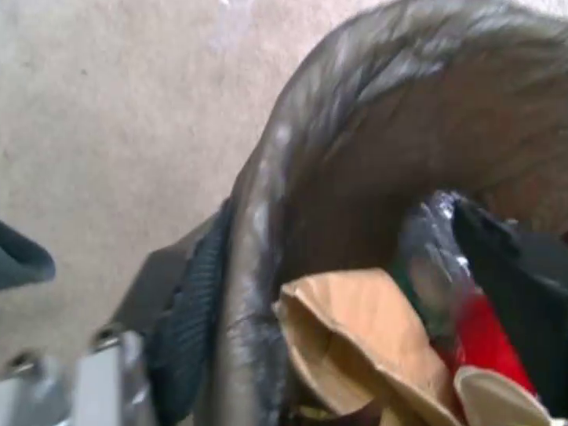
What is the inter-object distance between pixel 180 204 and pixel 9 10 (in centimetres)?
31.1

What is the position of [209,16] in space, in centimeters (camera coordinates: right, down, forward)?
(-10.2, -20.3, 53.5)

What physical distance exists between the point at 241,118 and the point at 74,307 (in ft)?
0.795

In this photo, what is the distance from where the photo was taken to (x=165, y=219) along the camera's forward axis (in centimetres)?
44.0

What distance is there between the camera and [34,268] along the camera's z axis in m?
0.274

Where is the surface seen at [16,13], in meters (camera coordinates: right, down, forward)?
(-0.346, -0.194, 0.515)

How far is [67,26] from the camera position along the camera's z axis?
0.514 metres

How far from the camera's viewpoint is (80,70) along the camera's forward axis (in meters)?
0.493

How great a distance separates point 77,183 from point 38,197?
4.1 centimetres

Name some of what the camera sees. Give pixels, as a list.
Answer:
- tan paper bag (364, 333)

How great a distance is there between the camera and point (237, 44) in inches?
20.58

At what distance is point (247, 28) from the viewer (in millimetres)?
533

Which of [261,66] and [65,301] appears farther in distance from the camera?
[261,66]

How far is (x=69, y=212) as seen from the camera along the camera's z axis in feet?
1.433

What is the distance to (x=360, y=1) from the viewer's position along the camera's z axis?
0.568 m

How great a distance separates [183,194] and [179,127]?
0.068 meters

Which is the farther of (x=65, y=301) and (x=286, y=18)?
(x=286, y=18)
